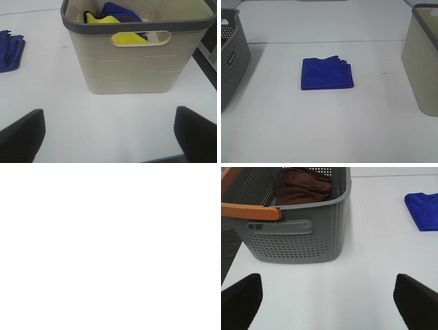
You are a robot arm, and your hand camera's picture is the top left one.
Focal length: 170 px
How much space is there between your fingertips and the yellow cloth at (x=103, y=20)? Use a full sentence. Right now, the yellow cloth at (x=103, y=20) is 41.7 centimetres from the gripper tips.
